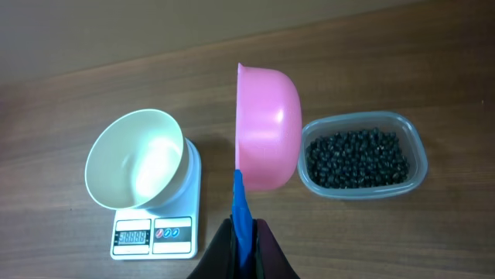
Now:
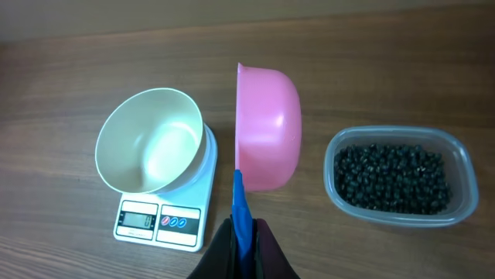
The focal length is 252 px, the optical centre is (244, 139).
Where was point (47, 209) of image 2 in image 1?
[41, 243]
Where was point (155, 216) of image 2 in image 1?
[149, 231]
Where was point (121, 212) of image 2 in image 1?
[116, 233]
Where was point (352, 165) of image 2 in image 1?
[321, 154]
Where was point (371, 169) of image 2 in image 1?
[338, 154]
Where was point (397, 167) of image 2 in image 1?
[360, 149]
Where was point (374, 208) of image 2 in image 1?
[345, 187]
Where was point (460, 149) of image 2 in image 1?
[409, 125]
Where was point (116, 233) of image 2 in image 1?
[113, 254]
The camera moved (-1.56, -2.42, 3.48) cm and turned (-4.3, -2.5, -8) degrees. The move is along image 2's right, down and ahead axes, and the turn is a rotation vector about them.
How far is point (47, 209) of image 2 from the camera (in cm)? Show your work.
Same point in image 1: (41, 243)
Lens distortion: small
With the camera's turn undone = (41, 243) rotated by (4.3, 2.5, 8) degrees = (52, 192)
Shift in y = 192 - 209 = -17 px
Pixels from centre = 192 - 139 = 53 px
Depth = (focal length × move down - pixels from centre × move ahead) / shift = (252 × (-2.42) - 53 × 3.48) / (-17) = (-609.84 - 184.44) / (-17) = -794.28 / (-17) = 46.7 cm
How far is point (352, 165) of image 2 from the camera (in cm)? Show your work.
Same point in image 1: (321, 154)
Lens distortion: small
With the camera's turn undone = (321, 154) rotated by (4.3, 2.5, 8) degrees = (331, 147)
Shift in x = 331 - 352 = -21 px
Pixels from centre = 331 - 244 = 87 px
Depth = (focal length × move right - pixels from centre × move ahead) / shift = (252 × (-1.56) - 87 × 3.48) / (-21) = (-393.12 - 302.76) / (-21) = -695.88 / (-21) = 33.1 cm
